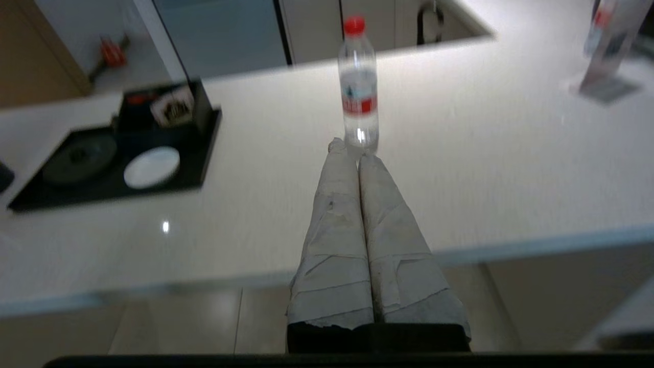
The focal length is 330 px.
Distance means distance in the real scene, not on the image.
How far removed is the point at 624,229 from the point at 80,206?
0.843 meters

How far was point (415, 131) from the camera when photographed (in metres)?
0.612

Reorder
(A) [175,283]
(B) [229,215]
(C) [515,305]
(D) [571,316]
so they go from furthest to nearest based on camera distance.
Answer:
1. (C) [515,305]
2. (D) [571,316]
3. (B) [229,215]
4. (A) [175,283]

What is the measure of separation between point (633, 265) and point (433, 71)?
0.530 metres

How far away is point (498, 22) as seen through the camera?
0.891 metres

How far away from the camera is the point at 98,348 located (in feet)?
4.064

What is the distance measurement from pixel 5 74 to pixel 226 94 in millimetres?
2005

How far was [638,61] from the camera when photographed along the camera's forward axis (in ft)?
2.232

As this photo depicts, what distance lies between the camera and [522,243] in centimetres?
43.4

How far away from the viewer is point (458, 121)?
2.016 feet

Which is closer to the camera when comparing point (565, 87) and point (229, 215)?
point (229, 215)

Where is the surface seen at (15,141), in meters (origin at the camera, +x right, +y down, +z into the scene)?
(-0.742, -0.106, 0.761)

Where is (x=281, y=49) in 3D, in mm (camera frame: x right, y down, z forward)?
(-279, -775, 1859)

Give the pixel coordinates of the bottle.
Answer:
(359,92)

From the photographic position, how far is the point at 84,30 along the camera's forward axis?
2.716m

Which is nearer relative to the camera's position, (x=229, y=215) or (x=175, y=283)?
(x=175, y=283)

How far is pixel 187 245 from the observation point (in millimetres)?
493

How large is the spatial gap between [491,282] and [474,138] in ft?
2.856
